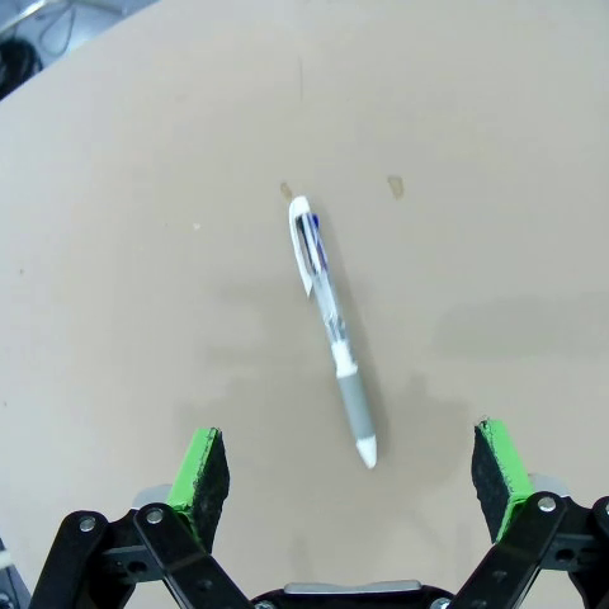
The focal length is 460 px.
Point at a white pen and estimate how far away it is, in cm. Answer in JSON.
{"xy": [327, 305], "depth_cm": 22.9}
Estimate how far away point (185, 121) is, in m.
0.243
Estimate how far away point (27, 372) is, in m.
0.258
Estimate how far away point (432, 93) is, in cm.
22.9
